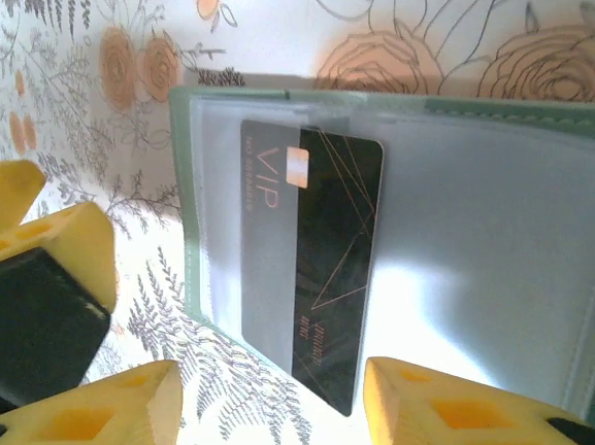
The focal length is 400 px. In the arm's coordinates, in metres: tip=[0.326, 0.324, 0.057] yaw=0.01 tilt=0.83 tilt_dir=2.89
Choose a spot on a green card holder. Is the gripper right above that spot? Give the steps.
Green card holder: pixel (513, 235)
Spot straight below the gripper: (354, 327)
Offset right in the image ~ 0.037 m
Offset up in the image ~ 0.035 m
Image right, in the arm's axes = (cos(yaw), sin(yaw)) = (cos(0.01), sin(0.01)) = (1.000, 0.010)
Image up, in the arm's axes = (-sin(yaw), cos(yaw)) = (-0.010, 1.000)
Move = offset right * image right + offset up * image up = 0.037 * (1.000, 0.010) + 0.035 * (-0.010, 1.000) = (0.037, 0.035) m
Target = tip + move = (0.326, 0.324) + (0.037, 0.035) = (0.363, 0.359) m
Length of the move = sqrt(0.037**2 + 0.035**2) = 0.051 m
Lined up (within 0.02 m)? 0.051 >= 0.02, so no
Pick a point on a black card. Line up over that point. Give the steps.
Black card: pixel (332, 253)
Spot straight below the gripper: (354, 327)
Offset right in the image ~ -0.007 m
Offset up in the image ~ 0.021 m
Image right, in the arm's axes = (cos(yaw), sin(yaw)) = (cos(0.01), sin(0.01)) = (1.000, 0.010)
Image up, in the arm's axes = (-sin(yaw), cos(yaw)) = (-0.010, 1.000)
Move = offset right * image right + offset up * image up = -0.007 * (1.000, 0.010) + 0.021 * (-0.010, 1.000) = (-0.007, 0.021) m
Target = tip + move = (0.326, 0.324) + (-0.007, 0.021) = (0.319, 0.345) m
Length of the move = sqrt((-0.007)**2 + 0.021**2) = 0.022 m
Already lined up (within 0.02 m)? 0.022 >= 0.02, so no
